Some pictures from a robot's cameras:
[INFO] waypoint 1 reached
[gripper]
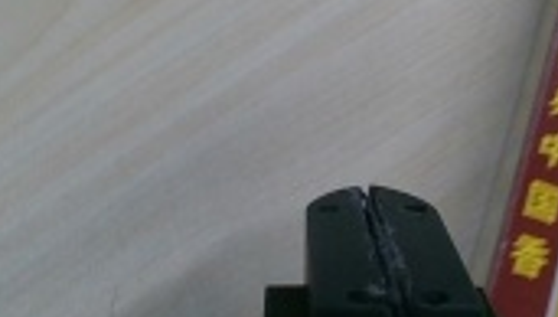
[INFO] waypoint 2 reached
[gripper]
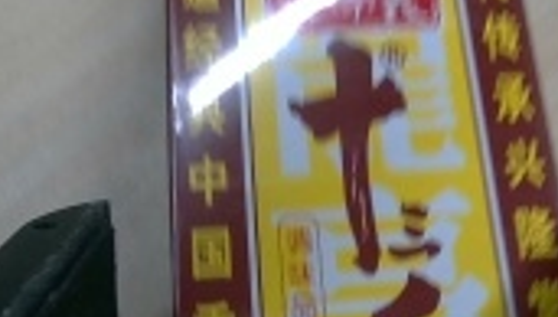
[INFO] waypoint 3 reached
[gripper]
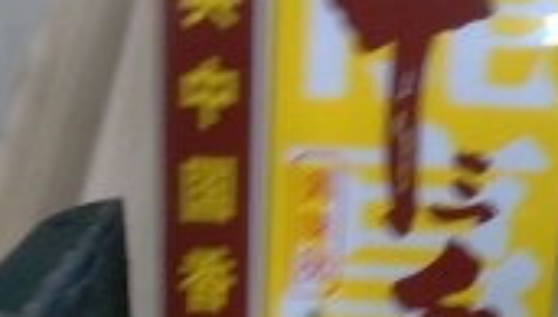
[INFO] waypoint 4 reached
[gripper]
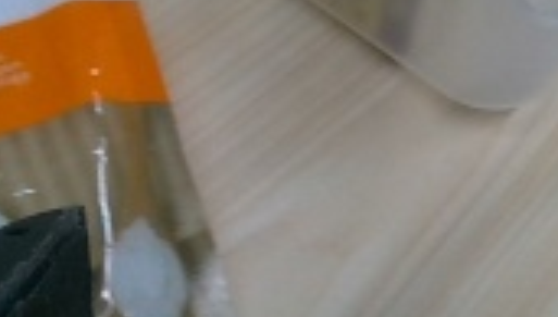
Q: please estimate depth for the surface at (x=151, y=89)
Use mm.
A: I'd estimate 199 mm.
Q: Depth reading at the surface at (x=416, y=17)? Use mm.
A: About 200 mm from the camera.
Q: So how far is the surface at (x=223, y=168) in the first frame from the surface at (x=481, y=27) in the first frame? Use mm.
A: Around 71 mm, point to point.
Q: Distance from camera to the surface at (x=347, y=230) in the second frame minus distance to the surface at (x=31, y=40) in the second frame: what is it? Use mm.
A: -36 mm, approximately.
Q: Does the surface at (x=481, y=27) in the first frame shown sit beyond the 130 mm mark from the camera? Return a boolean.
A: True
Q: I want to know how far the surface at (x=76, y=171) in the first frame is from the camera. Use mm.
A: Approximately 155 mm.
